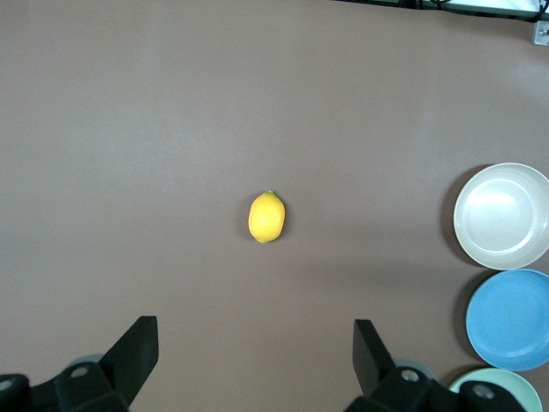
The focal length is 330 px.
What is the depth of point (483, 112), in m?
0.615
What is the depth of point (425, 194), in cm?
62.5
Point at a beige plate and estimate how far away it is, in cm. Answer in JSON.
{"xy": [502, 215], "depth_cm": 62.3}
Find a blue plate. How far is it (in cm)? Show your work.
Location: (510, 319)
Opposite edges: (507, 271), (507, 368)
Apparent size = 368 - 271 = 97 px
Physical size ≈ 18.7 cm
Depth = focal length · physical size / apparent size = 330 · 18.7 / 97 = 63.6 cm
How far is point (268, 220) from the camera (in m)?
0.569
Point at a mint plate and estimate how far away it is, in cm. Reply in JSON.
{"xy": [516, 384], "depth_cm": 63.4}
